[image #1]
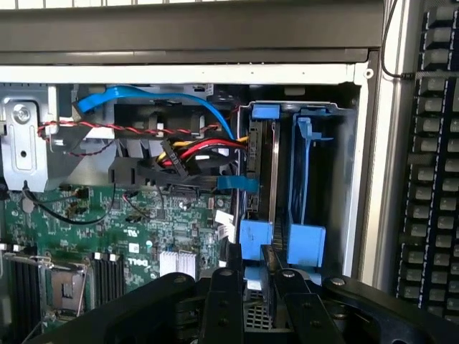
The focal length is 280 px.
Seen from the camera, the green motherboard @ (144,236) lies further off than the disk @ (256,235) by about 16.8cm.
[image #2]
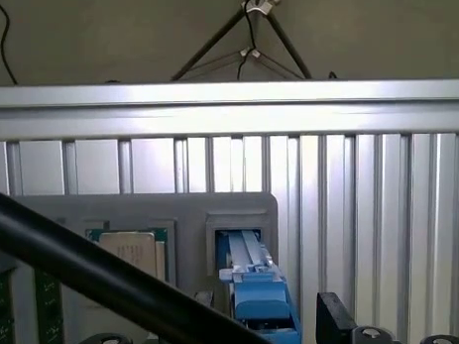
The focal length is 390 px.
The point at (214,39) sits 94.8cm from the camera.
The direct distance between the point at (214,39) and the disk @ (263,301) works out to 90.9cm.
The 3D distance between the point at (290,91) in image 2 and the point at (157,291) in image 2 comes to 23.6cm.
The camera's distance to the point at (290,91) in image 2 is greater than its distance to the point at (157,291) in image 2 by 21.8cm.
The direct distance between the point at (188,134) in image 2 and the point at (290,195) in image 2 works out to 8.4cm.
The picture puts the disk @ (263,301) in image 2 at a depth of 11.1cm.
